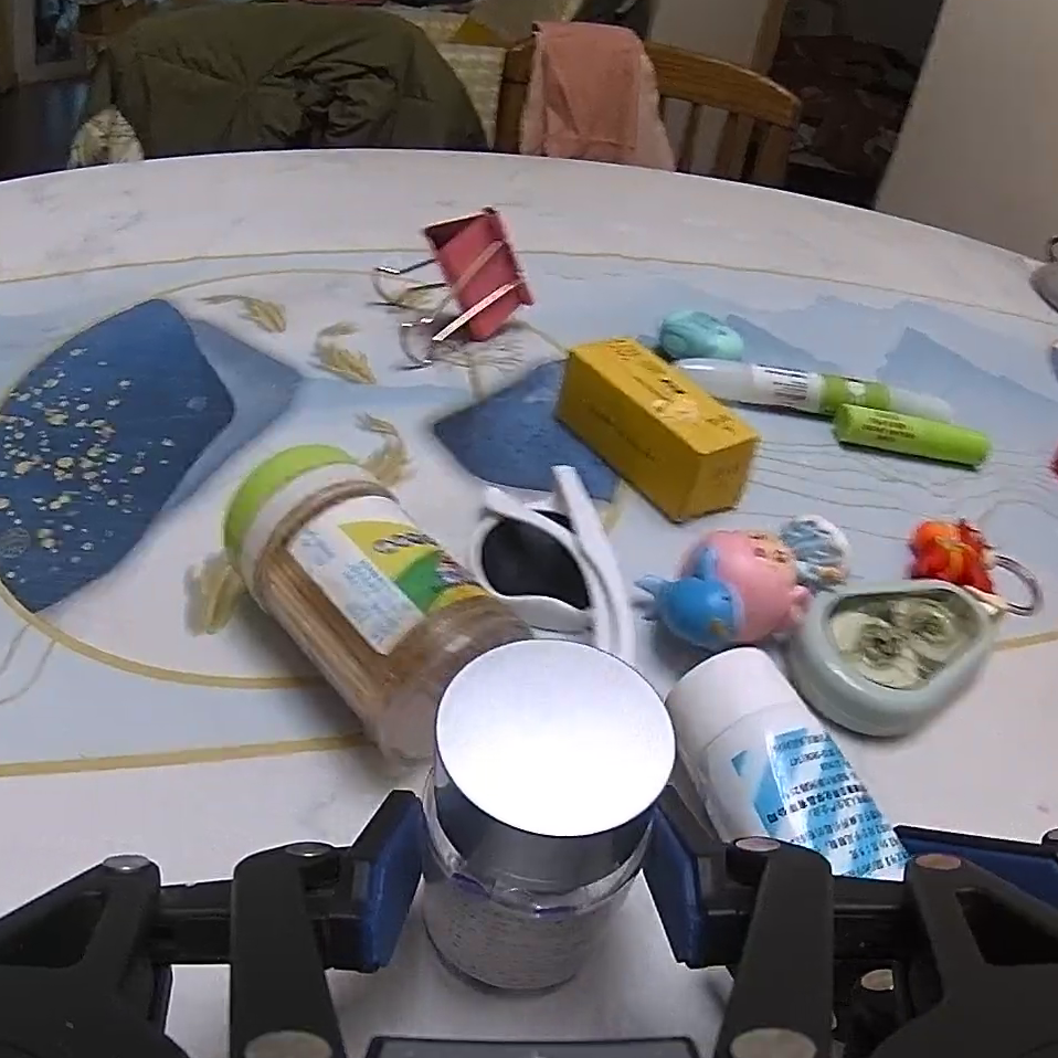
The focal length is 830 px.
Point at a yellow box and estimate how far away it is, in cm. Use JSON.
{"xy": [656, 426], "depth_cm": 27.2}
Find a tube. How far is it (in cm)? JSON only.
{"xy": [773, 747], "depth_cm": 16.7}
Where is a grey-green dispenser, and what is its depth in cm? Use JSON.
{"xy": [892, 659], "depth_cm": 23.8}
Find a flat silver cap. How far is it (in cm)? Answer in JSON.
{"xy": [554, 738], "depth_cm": 12.1}
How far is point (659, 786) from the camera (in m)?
0.117
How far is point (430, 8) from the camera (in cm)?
213.7
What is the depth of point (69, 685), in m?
0.200
